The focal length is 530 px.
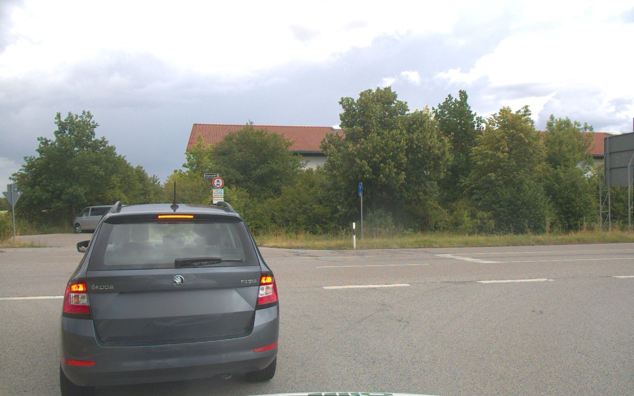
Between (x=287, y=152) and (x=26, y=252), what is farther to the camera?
(x=287, y=152)

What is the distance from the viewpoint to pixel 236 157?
115ft

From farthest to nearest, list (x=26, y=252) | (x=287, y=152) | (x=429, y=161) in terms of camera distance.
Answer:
(x=287, y=152) → (x=429, y=161) → (x=26, y=252)

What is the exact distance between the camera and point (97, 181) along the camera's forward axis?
140 ft

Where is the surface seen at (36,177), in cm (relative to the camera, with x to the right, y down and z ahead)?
(-2233, -127, 4164)

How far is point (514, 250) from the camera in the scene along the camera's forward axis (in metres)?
19.1

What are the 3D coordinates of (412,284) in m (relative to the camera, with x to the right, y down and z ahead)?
(1.67, 1.58, 9.80)

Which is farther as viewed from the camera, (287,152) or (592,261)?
(287,152)

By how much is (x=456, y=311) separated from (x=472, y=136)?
32.5 meters

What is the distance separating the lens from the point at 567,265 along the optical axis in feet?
42.2

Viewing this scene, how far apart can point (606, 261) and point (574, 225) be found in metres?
18.6

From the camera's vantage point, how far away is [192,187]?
34486 mm

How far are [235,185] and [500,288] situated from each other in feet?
88.6

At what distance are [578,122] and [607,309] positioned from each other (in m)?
35.8

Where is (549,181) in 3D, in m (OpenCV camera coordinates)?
(13.67, -0.76, 32.05)

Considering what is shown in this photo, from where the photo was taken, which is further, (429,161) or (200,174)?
(200,174)

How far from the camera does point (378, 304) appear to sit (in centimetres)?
806

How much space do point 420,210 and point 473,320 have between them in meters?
27.4

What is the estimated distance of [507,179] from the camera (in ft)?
105

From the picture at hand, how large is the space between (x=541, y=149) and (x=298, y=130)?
30.2 m

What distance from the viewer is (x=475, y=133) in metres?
39.3

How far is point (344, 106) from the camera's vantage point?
3135 centimetres

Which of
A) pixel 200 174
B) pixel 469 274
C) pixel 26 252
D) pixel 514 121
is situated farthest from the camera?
pixel 200 174
